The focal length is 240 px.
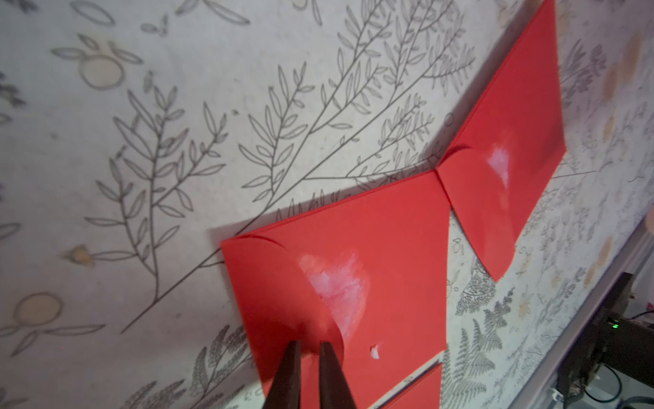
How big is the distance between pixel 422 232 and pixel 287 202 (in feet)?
0.245

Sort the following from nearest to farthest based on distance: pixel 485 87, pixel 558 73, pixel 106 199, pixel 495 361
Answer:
pixel 106 199
pixel 485 87
pixel 558 73
pixel 495 361

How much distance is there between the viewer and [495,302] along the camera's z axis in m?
0.181

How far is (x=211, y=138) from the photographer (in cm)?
6.8

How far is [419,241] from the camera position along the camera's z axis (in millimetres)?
122

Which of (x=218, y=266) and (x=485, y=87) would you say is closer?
(x=218, y=266)

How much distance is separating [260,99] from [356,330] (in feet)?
0.317

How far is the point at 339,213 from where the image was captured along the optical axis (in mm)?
94

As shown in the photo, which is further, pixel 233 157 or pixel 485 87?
pixel 485 87

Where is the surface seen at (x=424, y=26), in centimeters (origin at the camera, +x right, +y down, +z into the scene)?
(3.9, -6.6, 10.1)

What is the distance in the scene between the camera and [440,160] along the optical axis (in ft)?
0.393

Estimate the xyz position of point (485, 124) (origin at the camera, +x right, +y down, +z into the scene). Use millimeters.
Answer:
(81, -39, 130)

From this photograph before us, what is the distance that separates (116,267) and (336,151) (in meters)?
0.074

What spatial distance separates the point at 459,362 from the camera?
171 millimetres

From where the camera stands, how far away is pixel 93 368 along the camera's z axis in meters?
0.062

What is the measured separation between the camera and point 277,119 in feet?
0.251

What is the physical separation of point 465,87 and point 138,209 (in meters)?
0.140
